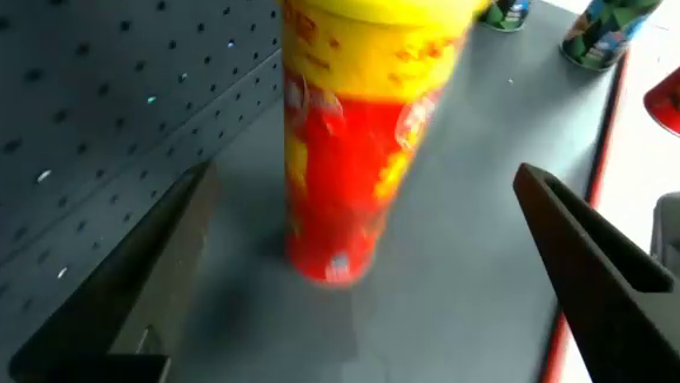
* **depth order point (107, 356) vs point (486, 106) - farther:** Point (486, 106)
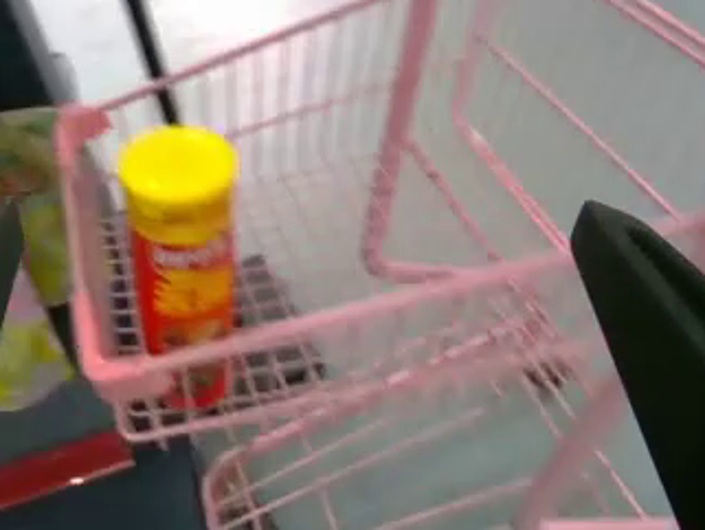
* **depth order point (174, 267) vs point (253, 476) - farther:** Point (253, 476)
